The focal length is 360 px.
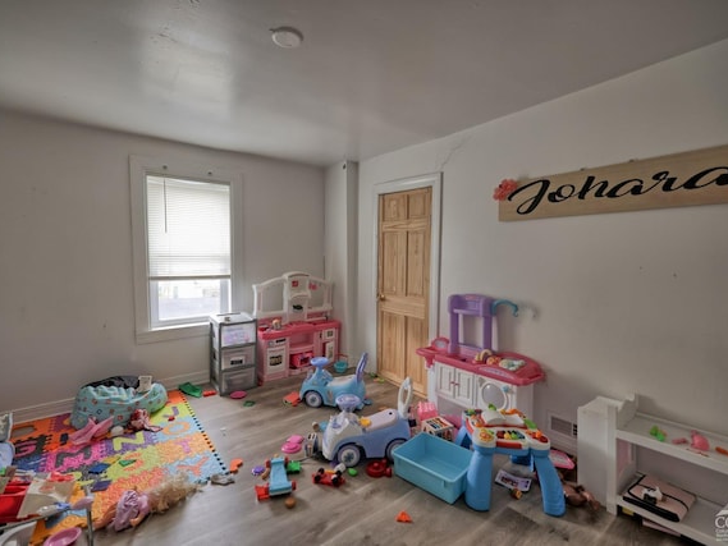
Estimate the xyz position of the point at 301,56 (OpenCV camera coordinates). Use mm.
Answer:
(-333, -1139, 1862)

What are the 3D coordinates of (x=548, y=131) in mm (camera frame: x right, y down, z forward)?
(1255, -970, 2469)

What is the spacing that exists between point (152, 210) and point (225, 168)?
824 mm

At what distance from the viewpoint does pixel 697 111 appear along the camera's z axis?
1.90 meters

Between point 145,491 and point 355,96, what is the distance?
267cm

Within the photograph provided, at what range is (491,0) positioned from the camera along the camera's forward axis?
1.47m

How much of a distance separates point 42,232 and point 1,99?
953 millimetres

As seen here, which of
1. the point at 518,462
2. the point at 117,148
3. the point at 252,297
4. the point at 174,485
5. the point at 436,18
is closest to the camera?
the point at 436,18

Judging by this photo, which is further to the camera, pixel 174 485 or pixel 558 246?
pixel 558 246

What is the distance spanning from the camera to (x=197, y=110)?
2.59 m

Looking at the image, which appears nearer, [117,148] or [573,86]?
[573,86]

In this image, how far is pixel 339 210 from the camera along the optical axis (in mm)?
4149

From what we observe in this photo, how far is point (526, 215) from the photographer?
259 centimetres

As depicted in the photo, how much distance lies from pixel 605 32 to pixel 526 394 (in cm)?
210

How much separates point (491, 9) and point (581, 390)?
2.23 meters

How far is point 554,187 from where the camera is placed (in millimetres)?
2441

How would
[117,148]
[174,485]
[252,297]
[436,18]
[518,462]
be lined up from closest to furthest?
[436,18]
[174,485]
[518,462]
[117,148]
[252,297]

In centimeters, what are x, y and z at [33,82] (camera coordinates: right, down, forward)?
(-204, -118, 213)

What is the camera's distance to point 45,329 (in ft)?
9.17

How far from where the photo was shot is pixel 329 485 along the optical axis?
208cm

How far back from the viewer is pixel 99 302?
9.89 ft

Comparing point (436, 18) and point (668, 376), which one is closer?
point (436, 18)

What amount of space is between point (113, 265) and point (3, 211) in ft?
2.62
